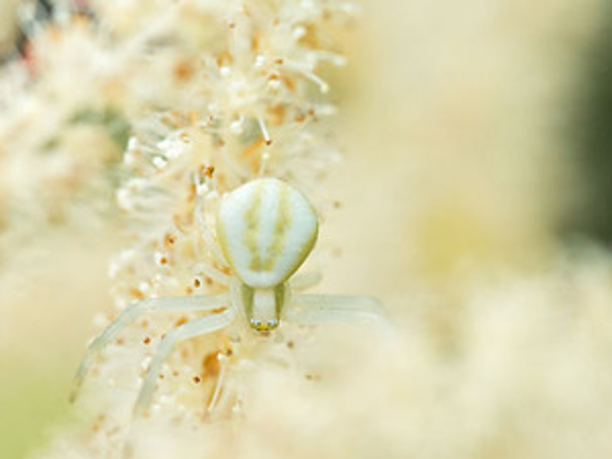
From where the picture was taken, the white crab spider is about 0.121 m away.
